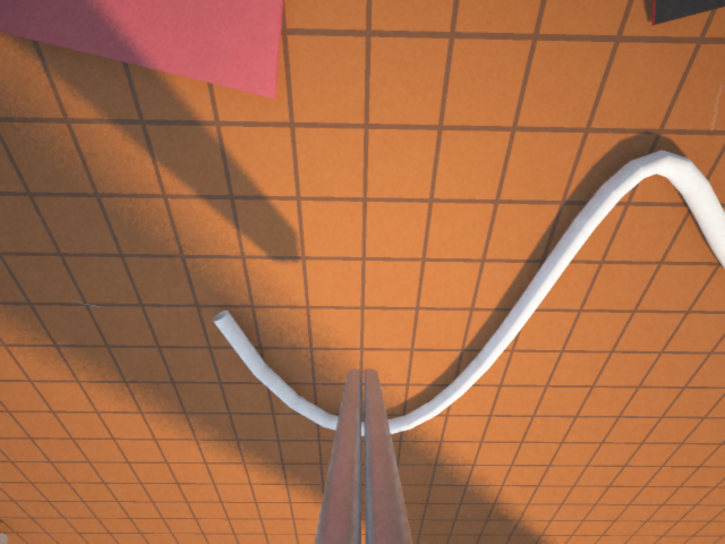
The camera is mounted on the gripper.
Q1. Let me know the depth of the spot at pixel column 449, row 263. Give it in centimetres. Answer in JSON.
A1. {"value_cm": 10.7}

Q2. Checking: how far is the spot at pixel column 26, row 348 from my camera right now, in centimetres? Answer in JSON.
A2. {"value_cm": 12.5}

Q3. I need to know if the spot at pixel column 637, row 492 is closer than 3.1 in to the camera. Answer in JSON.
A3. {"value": false}

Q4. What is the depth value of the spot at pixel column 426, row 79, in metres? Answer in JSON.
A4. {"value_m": 0.080}

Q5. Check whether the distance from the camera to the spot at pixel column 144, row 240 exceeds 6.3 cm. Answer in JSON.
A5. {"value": true}

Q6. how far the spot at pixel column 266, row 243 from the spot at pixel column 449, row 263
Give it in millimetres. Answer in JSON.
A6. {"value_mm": 63}

